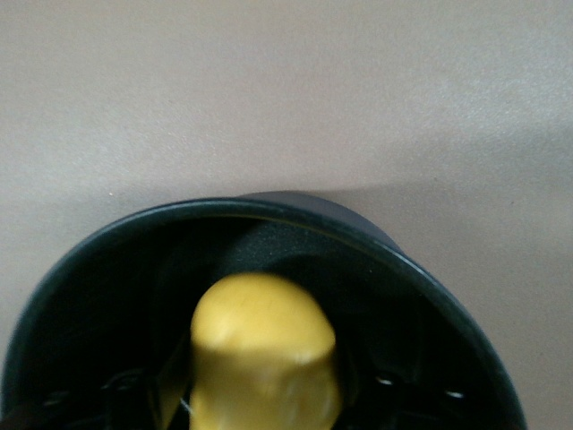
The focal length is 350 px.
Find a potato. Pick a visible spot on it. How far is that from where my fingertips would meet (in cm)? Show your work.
Where the fingertips would meet: at (265, 342), depth ≈ 16.4 cm
Potato: at (262, 354), depth ≈ 12.3 cm
Ahead = object depth - fingertip depth = 12.3 - 16.4 = -4.1 cm
Right of the fingertips ≈ 0.2 cm
Down from the fingertips ≈ -1.1 cm
Distance = √(ahead² + right² + down²) = √((-4.1)² + 0.2² + (-1.1)²) = 4.2 cm
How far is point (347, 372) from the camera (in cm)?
13.0
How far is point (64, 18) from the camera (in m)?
0.178
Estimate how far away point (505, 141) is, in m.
0.155
